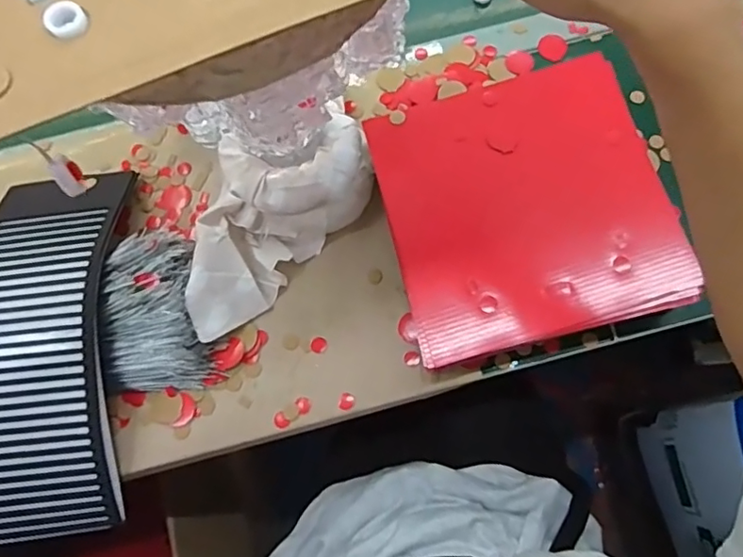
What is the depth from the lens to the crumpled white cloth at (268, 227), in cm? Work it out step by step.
Opposite edges: (359, 126), (186, 305)
True size across the line of sight ≈ 22.0 cm
Size in pixels = √((359 - 186)² + (305 - 126)²) = 249 px
Focal length ≈ 560 px
Distance from the camera = focal length × true size / size in pixels = 560 × 22.0 / 249 = 49.5 cm
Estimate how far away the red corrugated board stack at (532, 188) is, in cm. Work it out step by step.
Opposite edges: (463, 46), (539, 342)
True size across the line of sight ≈ 25.7 cm
Size in pixels = √((539 - 463)² + (342 - 46)²) = 306 px
Distance from the camera = focal length × true size / size in pixels = 560 × 25.7 / 306 = 47.0 cm
